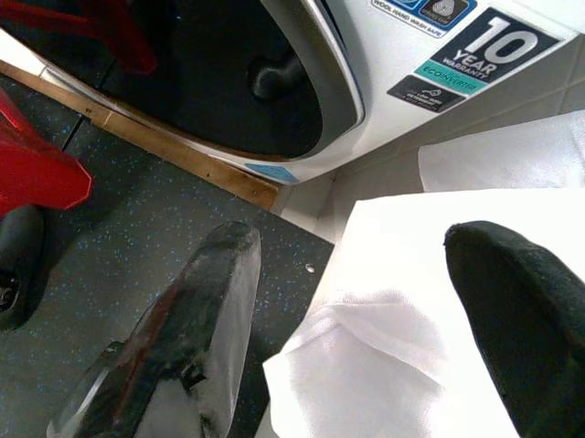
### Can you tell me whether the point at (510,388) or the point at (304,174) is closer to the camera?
point at (510,388)

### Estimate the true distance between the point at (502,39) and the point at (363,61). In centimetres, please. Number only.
8.8

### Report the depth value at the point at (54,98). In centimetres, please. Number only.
68.0

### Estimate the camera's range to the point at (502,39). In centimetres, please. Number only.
20.7

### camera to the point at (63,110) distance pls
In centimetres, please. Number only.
63.1

